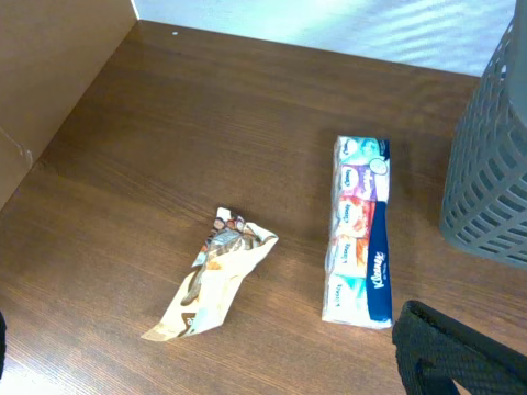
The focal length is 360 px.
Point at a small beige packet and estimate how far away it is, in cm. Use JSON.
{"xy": [239, 243], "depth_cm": 48.0}
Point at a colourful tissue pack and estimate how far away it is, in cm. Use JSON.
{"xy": [359, 291], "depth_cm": 43.0}
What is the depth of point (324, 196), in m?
0.555
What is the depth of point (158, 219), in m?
0.577
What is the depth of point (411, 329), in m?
0.090
